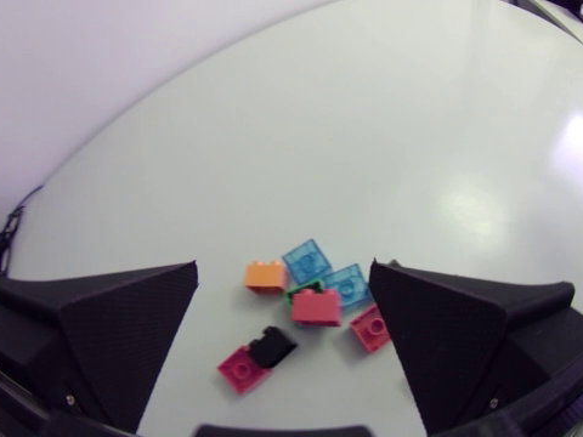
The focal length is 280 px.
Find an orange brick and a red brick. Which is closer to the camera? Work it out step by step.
Orange brick: pixel (266, 276), depth ≈ 21.8 cm
Red brick: pixel (317, 307), depth ≈ 17.2 cm
Comparison: 17.2 < 21.8
Closer to the camera: red brick
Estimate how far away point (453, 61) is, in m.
0.36
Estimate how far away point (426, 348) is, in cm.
6.5
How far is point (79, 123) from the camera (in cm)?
49.3
